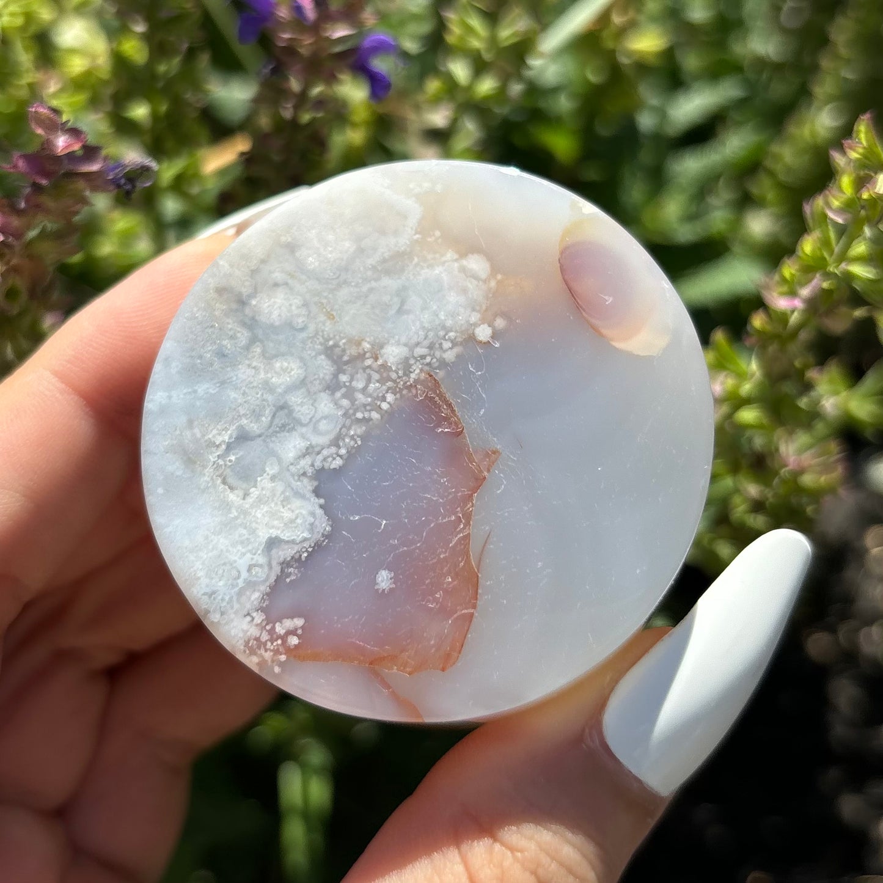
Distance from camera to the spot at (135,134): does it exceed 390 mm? no
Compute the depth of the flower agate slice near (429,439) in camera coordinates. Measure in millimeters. 135 mm
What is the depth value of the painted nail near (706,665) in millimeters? 136 mm
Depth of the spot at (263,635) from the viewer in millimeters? 135 mm
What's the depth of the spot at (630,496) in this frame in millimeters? 135 mm
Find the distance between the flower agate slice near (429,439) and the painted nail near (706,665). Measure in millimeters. 37 mm
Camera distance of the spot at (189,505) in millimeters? 136 mm
